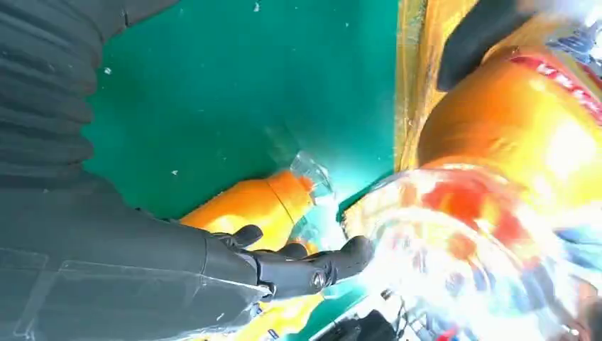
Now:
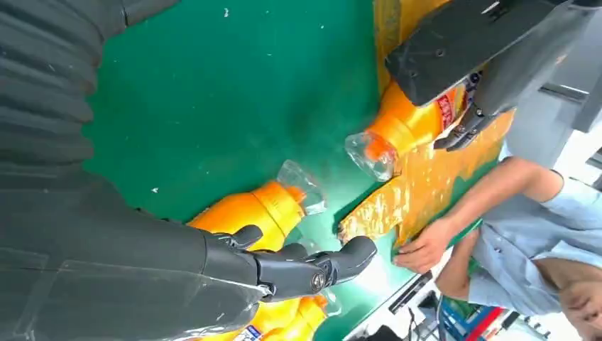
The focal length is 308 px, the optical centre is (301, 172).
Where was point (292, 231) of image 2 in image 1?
[300, 220]
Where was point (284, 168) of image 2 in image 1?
[297, 159]
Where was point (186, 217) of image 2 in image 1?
[201, 199]
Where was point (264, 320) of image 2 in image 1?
hidden
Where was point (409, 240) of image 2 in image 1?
hidden
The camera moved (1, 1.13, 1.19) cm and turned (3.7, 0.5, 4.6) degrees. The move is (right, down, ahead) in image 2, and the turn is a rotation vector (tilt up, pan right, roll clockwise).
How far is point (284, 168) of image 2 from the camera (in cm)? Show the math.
Same point in image 1: (297, 159)
Lens distortion: small
Corrected for the turn = (297, 159) rotated by (-3.7, -0.5, -4.6) degrees = (294, 179)
Disparity in y = 179 - 168 = 11 px
Pixels from centre = 179 - 172 = 7 px
Depth = (focal length · move down - pixels from centre · move ahead) / disparity = (308 · 1.13 - 7 · 1.19) / 11 = (348.04 - 8.33) / 11 = 339.71 / 11 = 30.9 cm
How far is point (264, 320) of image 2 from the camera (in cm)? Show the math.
Same point in image 1: hidden, so can't triangulate
Estimated depth ≈ 33.9 cm
